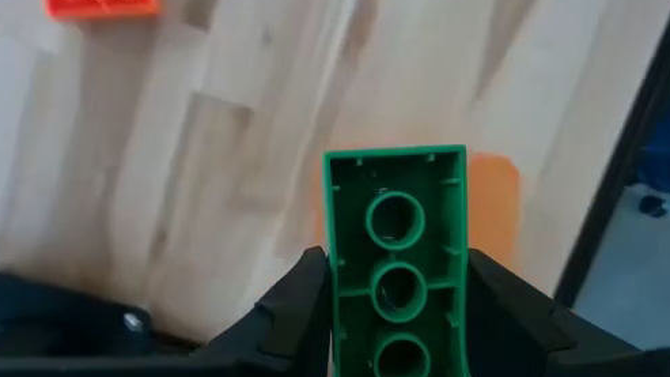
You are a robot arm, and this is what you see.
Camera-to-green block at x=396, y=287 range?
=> about 99 millimeters
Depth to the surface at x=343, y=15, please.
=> about 306 millimeters
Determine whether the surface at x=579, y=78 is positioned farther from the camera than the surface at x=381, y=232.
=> yes
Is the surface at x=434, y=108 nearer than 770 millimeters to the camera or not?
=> yes
